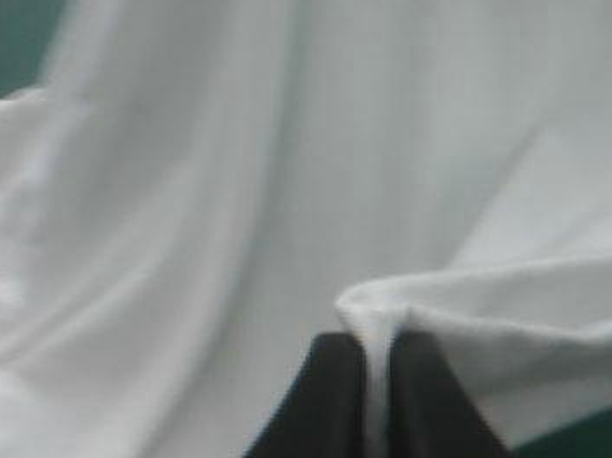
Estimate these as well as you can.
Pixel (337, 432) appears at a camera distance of 3.6in.
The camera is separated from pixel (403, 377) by 4.0in.
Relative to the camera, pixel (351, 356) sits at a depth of 4.3in.
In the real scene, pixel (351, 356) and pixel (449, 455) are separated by 1.0in, point to point.
